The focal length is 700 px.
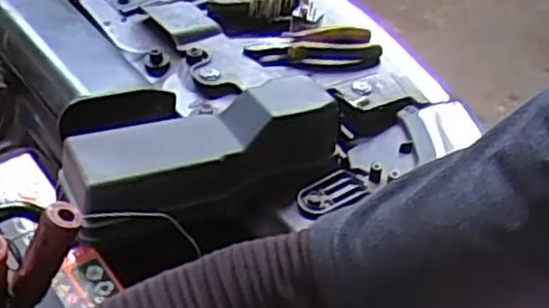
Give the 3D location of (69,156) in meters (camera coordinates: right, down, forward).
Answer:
(-0.157, 0.002, 0.539)

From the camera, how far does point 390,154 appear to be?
634 millimetres

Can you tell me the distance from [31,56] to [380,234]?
0.434m

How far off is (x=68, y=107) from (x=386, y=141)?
0.287 metres

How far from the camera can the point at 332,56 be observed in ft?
2.460

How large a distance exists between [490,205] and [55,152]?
0.428 m

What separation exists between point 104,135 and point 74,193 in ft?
0.180

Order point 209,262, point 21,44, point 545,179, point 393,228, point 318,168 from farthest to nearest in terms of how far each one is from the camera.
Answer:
point 21,44 > point 318,168 > point 209,262 > point 393,228 > point 545,179

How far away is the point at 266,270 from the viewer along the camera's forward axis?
342mm

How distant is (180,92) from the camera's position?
2.231 feet

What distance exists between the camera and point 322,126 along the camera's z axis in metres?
0.574

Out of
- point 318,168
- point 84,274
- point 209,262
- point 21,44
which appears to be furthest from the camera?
point 21,44

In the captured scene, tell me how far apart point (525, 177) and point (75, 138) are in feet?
1.171

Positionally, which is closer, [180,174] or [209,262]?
[209,262]

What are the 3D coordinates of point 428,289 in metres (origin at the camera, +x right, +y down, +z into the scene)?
(0.067, 0.059, 0.307)

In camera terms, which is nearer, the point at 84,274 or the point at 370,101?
the point at 84,274

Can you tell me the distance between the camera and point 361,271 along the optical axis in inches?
12.66

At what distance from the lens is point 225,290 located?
13.26 inches

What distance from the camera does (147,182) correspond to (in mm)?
511

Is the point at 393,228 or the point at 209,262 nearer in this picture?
the point at 393,228

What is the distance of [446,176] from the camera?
321mm

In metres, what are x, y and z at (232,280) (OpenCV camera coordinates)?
(-0.020, 0.061, 0.341)

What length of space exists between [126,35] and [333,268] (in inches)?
19.60
